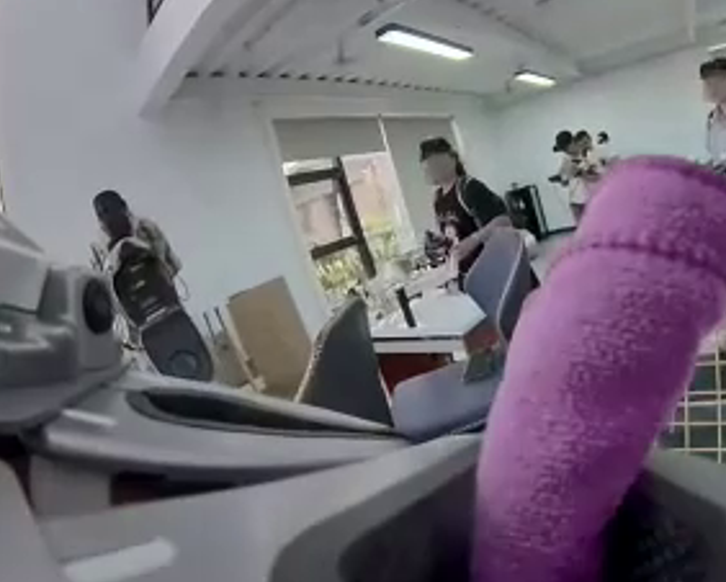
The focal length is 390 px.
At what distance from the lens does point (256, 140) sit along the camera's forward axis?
152.77 inches

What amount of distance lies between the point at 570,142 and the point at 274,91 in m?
3.096

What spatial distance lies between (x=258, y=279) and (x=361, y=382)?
3.188 metres

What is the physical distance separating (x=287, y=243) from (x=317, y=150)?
1158 millimetres

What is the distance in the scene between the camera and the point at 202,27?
7.218 ft

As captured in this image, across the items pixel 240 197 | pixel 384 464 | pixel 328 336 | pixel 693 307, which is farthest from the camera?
pixel 240 197

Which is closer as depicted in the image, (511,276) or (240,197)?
(511,276)

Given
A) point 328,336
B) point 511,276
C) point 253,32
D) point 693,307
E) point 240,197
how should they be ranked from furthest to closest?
point 240,197
point 253,32
point 511,276
point 328,336
point 693,307

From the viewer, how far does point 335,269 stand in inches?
179.90

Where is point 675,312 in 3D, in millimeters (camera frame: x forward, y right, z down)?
(53, 54, 5)

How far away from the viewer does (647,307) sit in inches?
2.17

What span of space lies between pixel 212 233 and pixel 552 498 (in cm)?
379.4

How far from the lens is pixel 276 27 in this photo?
2904mm

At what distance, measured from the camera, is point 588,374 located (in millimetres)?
59

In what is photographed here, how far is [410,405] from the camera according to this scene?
1098 millimetres

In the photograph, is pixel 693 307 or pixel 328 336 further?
pixel 328 336

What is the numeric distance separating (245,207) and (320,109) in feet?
4.837

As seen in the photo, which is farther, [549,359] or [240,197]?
[240,197]

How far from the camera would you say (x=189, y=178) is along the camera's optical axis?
3.453 metres

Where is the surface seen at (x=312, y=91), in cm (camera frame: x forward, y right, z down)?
(427.3, -67.9, -217.6)

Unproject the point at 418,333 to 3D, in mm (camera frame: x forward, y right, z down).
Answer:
(1599, 215, 173)

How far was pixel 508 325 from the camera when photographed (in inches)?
32.10

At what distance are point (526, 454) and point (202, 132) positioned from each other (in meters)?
4.025
